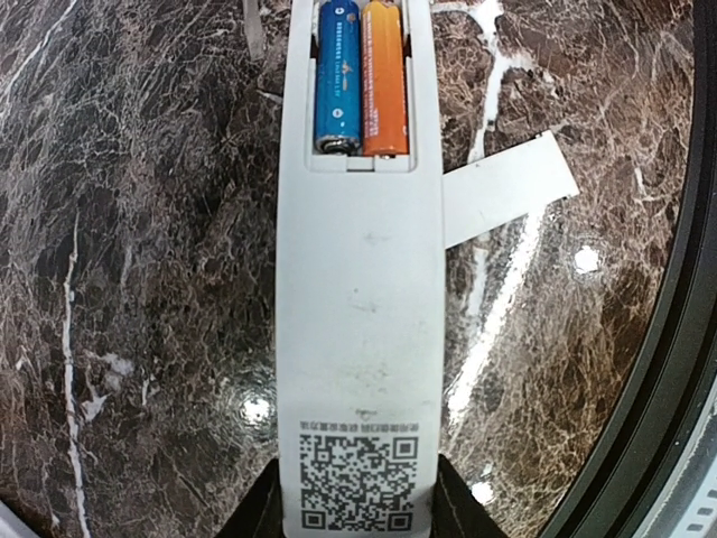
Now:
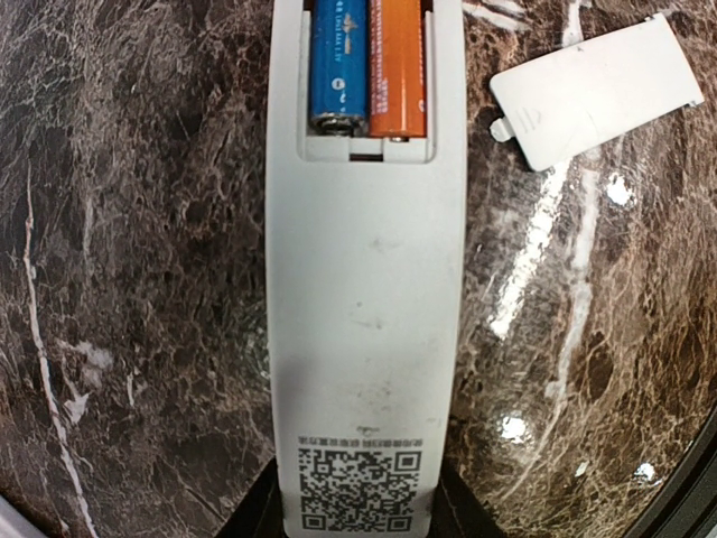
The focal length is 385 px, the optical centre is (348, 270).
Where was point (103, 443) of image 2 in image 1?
[112, 437]
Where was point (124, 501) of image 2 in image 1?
[121, 491]
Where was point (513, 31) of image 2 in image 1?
hidden
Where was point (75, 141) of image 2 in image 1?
[121, 202]
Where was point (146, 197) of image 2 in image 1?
[175, 251]
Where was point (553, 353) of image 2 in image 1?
[454, 375]
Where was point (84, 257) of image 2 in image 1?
[120, 289]
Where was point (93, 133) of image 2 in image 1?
[136, 199]
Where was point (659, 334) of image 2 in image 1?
[541, 365]
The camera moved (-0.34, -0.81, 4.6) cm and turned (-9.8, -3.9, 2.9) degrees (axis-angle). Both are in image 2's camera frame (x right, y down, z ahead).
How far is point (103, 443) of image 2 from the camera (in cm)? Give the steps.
Match in image 1: (112, 437)
Lens distortion: too large to triangulate
Depth ≈ 11.1 cm
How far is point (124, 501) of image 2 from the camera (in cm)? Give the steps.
Match in image 1: (121, 491)
Lens distortion: too large to triangulate
Depth ≈ 11.5 cm
